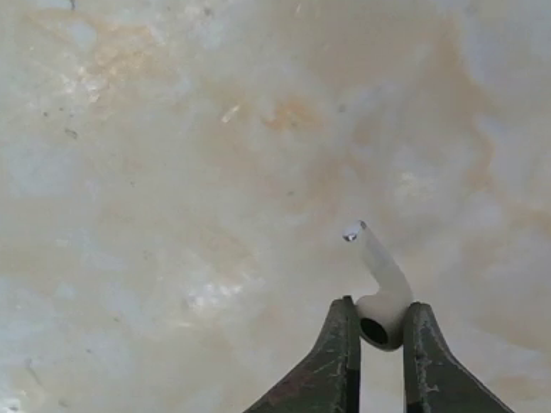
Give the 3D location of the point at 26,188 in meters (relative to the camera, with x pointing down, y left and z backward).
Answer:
(-0.005, 0.071, -0.199)

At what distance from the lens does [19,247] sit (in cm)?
20.5

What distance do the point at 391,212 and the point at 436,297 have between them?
0.113 feet

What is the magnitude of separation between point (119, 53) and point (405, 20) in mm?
81

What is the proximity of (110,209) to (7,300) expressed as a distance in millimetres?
45

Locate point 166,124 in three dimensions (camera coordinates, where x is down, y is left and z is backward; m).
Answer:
(-0.024, 0.030, -0.190)

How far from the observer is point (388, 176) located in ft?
0.622

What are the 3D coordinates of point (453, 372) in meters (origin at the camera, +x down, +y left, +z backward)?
(0.027, -0.028, -0.094)

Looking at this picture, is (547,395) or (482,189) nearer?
(482,189)

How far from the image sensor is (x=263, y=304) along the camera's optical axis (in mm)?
205

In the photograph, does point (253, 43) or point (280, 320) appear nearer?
point (253, 43)

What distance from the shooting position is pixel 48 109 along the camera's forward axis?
19.1 cm

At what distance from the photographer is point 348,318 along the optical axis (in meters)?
0.127

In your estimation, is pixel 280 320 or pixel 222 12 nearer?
pixel 222 12

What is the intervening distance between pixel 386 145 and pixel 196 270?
0.072 meters

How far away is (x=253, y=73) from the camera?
183 mm

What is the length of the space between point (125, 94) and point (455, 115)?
9.6 centimetres

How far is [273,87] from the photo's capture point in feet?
0.604

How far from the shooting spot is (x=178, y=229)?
0.199 m

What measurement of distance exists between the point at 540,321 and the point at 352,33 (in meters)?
0.116

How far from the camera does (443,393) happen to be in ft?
0.279
